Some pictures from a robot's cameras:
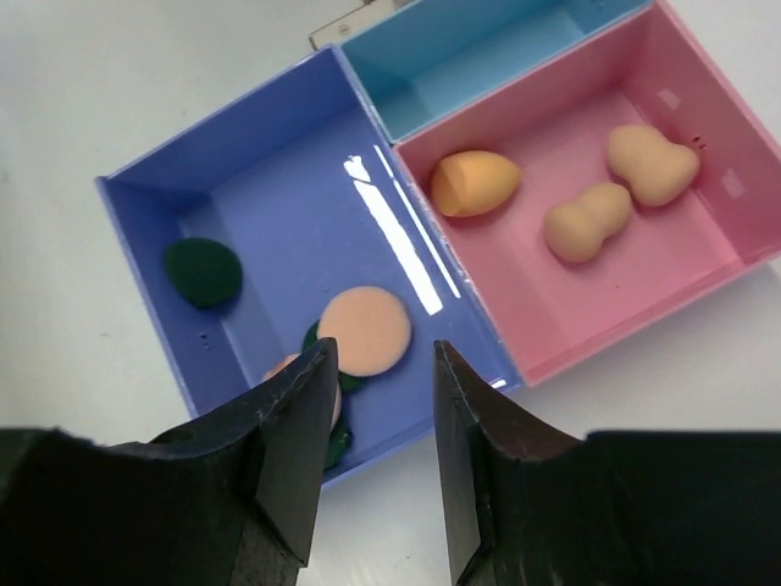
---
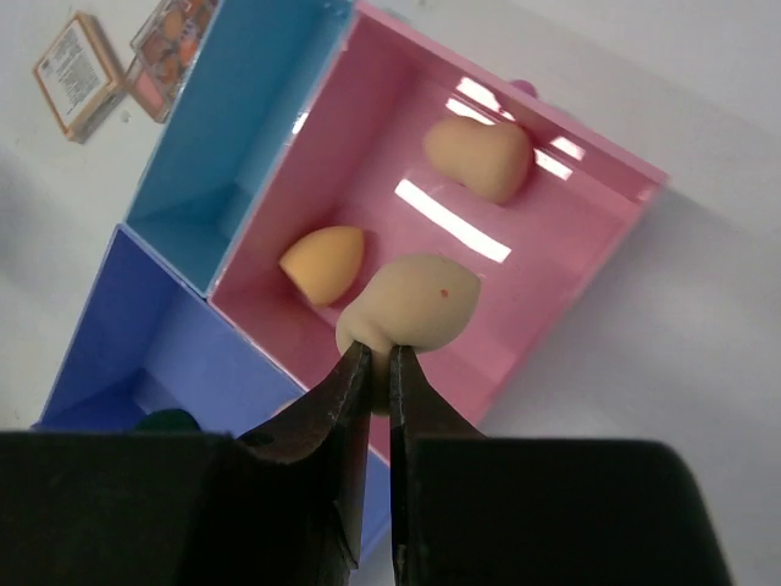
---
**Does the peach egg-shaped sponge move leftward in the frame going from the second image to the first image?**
no

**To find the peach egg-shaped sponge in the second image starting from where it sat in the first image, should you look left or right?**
left

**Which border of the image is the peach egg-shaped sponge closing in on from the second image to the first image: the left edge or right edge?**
right edge

